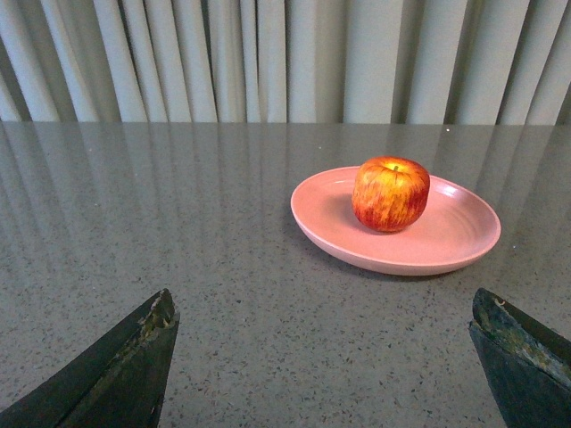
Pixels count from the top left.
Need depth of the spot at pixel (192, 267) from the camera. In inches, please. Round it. I'd estimate 12 inches.
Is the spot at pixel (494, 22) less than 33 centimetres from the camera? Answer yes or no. no
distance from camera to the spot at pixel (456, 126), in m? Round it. Approximately 0.71 metres.
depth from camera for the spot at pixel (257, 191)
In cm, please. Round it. 44 centimetres, roughly.
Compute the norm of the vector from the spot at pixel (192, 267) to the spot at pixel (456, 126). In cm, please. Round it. The distance is about 63 centimetres.
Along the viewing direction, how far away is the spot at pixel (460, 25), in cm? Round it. About 63 centimetres from the camera.
